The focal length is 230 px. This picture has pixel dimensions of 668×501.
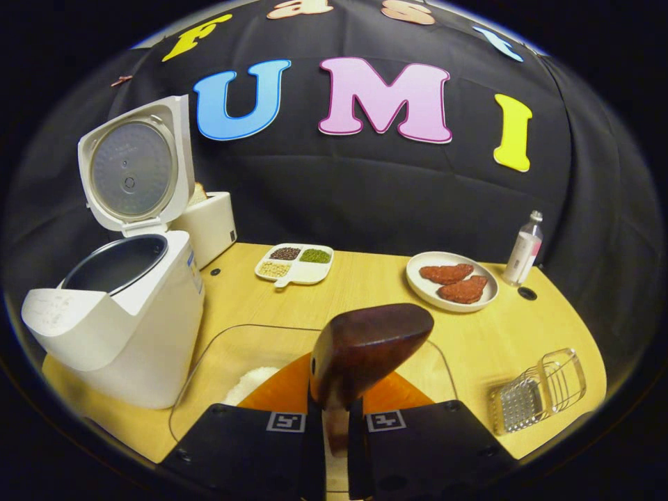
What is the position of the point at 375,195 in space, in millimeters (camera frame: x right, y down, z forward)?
(114, -171, 593)

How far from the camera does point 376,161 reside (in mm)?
548

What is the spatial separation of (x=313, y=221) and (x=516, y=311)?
0.584 metres

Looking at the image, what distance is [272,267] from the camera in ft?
1.524

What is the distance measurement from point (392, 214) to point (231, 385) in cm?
58.6

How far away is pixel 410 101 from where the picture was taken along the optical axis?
1.477 feet

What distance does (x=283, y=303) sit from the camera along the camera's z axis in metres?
0.373

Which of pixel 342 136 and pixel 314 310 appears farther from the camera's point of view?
pixel 342 136

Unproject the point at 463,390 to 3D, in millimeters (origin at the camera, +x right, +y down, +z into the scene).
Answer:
(166, 201, 194)

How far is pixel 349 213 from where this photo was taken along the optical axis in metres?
0.624

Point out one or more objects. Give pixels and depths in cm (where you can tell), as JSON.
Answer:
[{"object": "small bottle", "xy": [525, 248], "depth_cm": 35.6}, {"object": "round wooden table", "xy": [367, 285], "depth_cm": 42.7}, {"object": "wire chopstick holder", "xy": [537, 390]}, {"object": "white toaster", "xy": [207, 223], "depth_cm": 44.9}, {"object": "white rice cooker", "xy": [116, 320]}, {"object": "dark wooden spoon", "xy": [367, 344], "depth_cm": 5.7}]

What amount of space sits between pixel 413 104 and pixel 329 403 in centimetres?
68.1

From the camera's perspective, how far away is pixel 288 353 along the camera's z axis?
0.885 ft

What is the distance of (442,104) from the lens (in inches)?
17.18

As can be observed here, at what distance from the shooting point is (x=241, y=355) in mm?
257

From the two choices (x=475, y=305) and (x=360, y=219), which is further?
(x=360, y=219)

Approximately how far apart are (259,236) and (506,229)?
82.4cm
